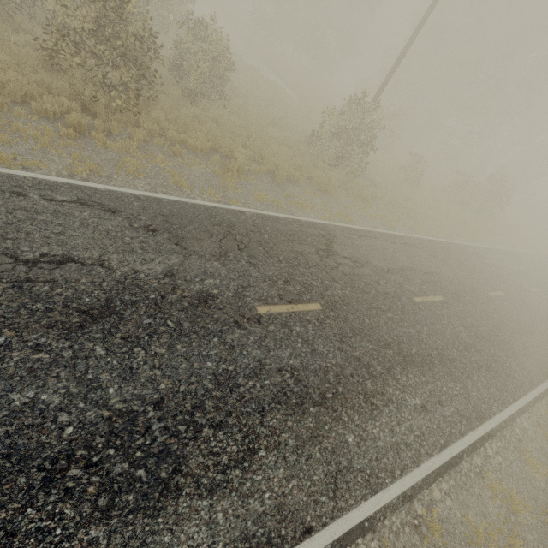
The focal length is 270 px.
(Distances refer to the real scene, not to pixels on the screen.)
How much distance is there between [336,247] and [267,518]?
711cm

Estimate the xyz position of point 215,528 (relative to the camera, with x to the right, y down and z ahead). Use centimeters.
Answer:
(-71, 309, 333)

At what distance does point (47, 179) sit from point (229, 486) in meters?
6.68

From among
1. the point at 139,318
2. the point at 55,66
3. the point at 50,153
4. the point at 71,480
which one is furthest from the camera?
the point at 55,66

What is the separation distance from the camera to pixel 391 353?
6.73 metres

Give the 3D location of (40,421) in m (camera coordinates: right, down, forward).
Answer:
(-2.74, 1.73, 3.21)

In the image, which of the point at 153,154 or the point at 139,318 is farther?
the point at 153,154

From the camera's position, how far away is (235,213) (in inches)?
309

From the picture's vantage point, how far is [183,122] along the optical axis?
9930 millimetres

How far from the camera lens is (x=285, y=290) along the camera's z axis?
6504 mm

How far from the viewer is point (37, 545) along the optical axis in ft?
8.77

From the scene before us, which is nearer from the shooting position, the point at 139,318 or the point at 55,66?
the point at 139,318

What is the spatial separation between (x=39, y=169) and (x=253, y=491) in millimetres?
7476

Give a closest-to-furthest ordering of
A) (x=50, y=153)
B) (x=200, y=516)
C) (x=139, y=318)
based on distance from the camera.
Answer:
(x=200, y=516) < (x=139, y=318) < (x=50, y=153)

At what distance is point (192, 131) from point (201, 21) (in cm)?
521

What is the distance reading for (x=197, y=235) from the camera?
6.50 m

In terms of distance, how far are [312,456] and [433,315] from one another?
6.51 metres

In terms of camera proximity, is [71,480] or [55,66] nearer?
[71,480]

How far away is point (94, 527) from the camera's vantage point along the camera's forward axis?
290 centimetres

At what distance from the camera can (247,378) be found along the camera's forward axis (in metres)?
4.67

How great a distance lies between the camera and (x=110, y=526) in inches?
116
